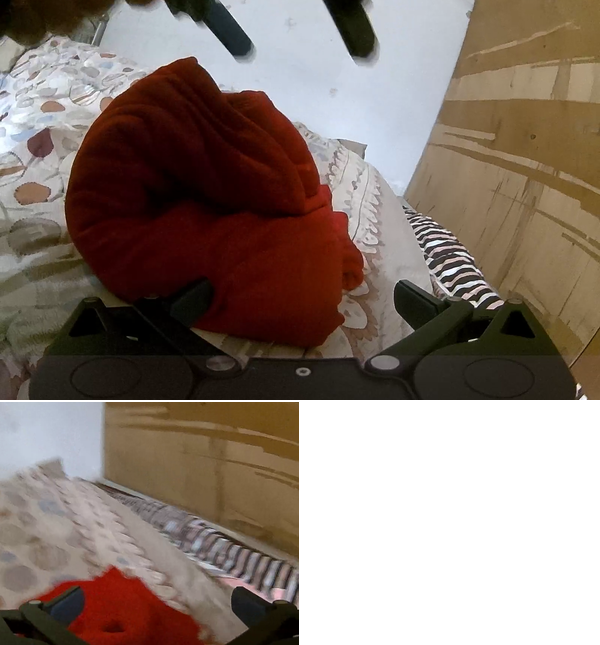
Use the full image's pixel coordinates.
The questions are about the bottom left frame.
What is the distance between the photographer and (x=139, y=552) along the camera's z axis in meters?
0.508

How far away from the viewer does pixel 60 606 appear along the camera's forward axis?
0.355 feet

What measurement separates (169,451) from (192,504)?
0.275 meters

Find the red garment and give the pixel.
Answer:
(123, 615)

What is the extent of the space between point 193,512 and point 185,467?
20.6cm

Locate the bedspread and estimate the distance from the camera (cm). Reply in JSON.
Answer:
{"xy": [24, 552], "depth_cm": 45.5}

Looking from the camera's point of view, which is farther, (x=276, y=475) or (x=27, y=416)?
(x=27, y=416)

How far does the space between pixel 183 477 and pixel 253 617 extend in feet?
3.141

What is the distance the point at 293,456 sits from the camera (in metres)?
0.613

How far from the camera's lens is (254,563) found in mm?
518

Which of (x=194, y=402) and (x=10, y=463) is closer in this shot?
(x=194, y=402)

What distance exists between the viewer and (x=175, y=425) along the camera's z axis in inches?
38.66

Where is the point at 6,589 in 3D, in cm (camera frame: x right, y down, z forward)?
(-26.6, 11.7, 35.5)

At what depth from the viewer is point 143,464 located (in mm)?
1227

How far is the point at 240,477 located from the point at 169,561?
48.5cm

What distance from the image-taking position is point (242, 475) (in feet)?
2.574

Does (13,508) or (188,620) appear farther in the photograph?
(13,508)

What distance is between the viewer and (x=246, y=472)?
769 millimetres

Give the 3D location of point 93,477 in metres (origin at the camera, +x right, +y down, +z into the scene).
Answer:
(-0.391, -0.322, 1.565)
